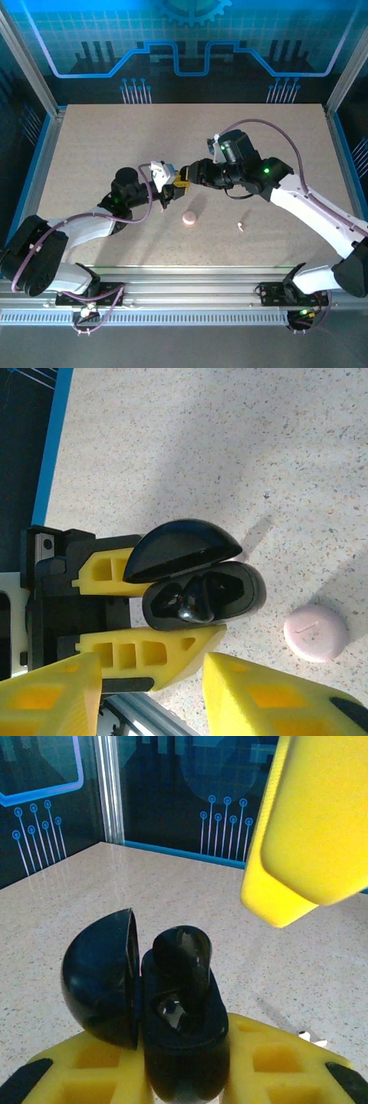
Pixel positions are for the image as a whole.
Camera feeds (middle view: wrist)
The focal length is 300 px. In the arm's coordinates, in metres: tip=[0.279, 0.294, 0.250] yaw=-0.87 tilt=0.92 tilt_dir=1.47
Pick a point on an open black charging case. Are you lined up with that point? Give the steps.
Open black charging case: pixel (245, 586)
Going straight down, the gripper lands at: (224, 648)
Offset right in the image ≈ 0.018 m
Offset up in the image ≈ 0.024 m
Image right, in the arm's axes = (cos(yaw), sin(yaw)) = (cos(-0.87), sin(-0.87)) = (0.645, -0.764)
Image up, in the arm's axes = (-sin(yaw), cos(yaw)) = (0.764, 0.645)
Move = offset right · image right + offset up · image up = 0.018 · (0.645, -0.764) + 0.024 · (0.764, 0.645) = (0.030, 0.002) m
New position = tip + move = (0.279, 0.294) + (0.030, 0.002) = (0.309, 0.296) m
Distance to move = √(0.030² + 0.002²) = 0.030 m
Lined up (within 0.02 m)? 0.030 ≥ 0.02, so no
